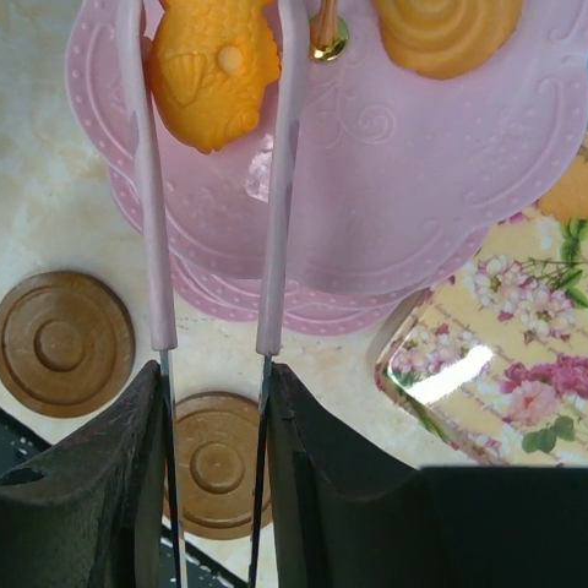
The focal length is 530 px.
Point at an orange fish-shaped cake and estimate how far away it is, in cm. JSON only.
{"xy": [212, 67], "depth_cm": 12.5}
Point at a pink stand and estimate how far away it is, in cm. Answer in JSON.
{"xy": [355, 208], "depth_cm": 16.4}
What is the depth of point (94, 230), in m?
0.388
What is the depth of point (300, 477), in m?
0.075
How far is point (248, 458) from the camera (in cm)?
38.3
